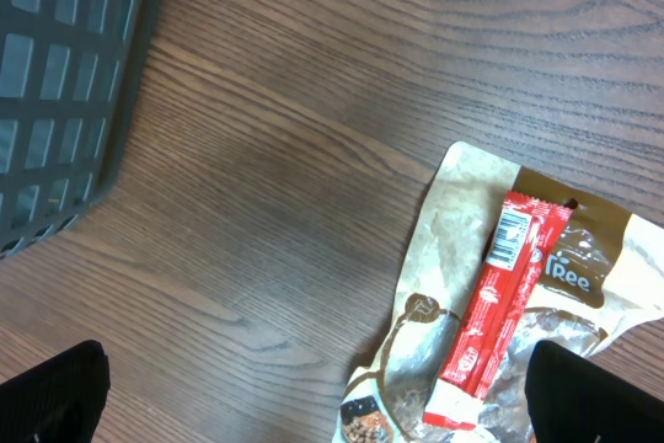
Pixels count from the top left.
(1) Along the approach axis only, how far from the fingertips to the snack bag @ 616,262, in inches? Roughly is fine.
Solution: 5 inches
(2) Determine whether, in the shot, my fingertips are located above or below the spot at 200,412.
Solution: above
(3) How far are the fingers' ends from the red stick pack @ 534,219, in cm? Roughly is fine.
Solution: 18 centimetres
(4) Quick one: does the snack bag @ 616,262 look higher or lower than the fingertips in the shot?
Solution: higher
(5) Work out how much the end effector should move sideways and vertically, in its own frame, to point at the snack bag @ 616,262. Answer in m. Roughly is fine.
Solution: right 0.18 metres and down 0.05 metres
